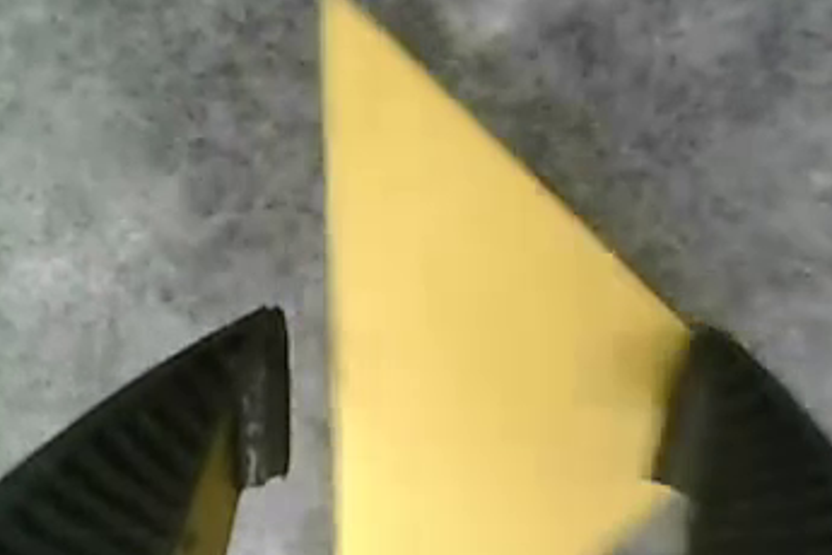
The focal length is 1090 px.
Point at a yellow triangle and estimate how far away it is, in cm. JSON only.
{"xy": [505, 358], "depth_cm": 11.1}
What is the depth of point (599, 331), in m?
0.110
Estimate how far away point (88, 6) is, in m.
0.120
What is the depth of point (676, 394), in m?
0.112
